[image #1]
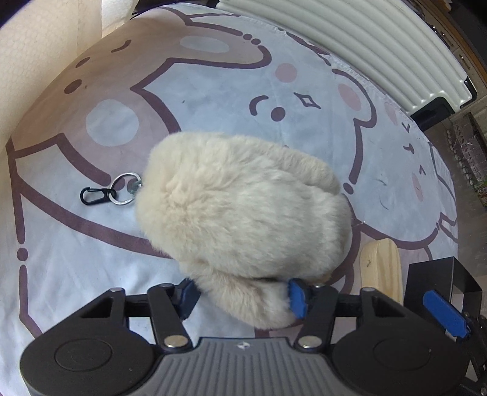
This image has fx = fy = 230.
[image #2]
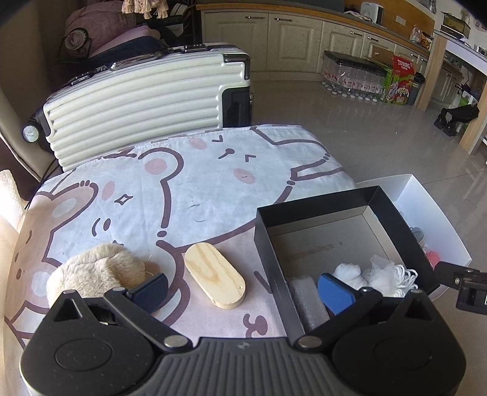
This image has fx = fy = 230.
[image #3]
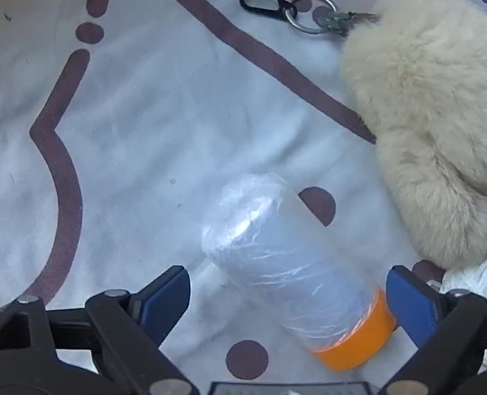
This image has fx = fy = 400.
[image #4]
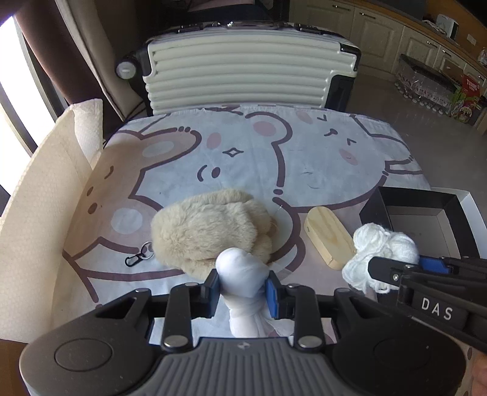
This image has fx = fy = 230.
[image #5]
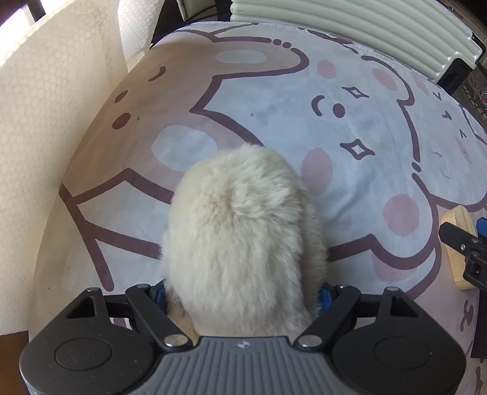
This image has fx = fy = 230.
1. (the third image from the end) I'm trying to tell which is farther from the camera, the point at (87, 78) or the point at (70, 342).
The point at (87, 78).
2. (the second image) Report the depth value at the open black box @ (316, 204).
0.293 metres.
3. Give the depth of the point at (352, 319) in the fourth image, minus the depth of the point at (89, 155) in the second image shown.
-0.357 metres.
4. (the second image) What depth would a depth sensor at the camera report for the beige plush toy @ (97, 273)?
0.215 metres.
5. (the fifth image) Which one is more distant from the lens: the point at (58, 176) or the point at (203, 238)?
The point at (58, 176).
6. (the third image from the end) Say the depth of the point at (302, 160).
0.193 metres.
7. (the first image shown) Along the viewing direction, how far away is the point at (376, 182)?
0.243 metres.
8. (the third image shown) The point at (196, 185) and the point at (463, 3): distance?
0.150 metres.
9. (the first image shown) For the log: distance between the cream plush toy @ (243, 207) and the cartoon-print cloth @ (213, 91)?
0.164 metres.
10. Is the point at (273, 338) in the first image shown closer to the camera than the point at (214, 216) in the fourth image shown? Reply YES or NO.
YES.
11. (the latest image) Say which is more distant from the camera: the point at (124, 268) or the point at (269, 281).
The point at (124, 268).
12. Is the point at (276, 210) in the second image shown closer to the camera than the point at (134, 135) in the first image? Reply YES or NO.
NO.
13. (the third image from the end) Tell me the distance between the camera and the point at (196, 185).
0.185 metres.
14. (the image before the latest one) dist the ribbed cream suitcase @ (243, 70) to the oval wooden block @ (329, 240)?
0.378 metres.
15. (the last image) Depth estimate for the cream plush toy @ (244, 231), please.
0.096 metres.
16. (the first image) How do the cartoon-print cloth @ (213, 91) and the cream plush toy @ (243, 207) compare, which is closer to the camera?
The cream plush toy.
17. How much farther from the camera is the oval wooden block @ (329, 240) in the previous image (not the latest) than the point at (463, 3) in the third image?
0.137 metres.
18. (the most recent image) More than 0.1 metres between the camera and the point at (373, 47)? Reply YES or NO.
YES.
